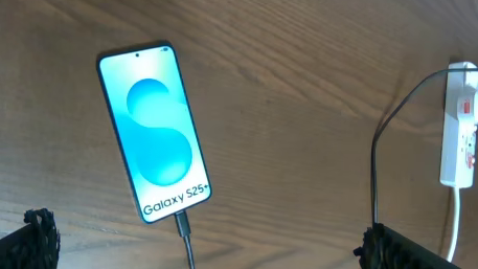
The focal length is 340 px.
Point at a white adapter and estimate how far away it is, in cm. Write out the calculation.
Pixel: (471, 112)
Edges: (466, 186), (474, 71)
Apparent size = √((474 − 466)² + (186 − 71)²) = 115 px
Real size ≈ 18.8 cm
Depth = focal length × real size ÷ apparent size = 340 × 18.8 ÷ 115 = 55.6 cm
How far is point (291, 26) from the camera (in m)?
0.409
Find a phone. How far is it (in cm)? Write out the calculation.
Pixel: (138, 68)
Edges: (132, 46), (178, 210)
Apparent size = √((178 − 132)² + (210 − 46)²) = 170 px
Real size ≈ 16.0 cm
Depth = focal length × real size ÷ apparent size = 340 × 16.0 ÷ 170 = 32.0 cm
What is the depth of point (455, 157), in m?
0.532
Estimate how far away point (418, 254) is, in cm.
7.5
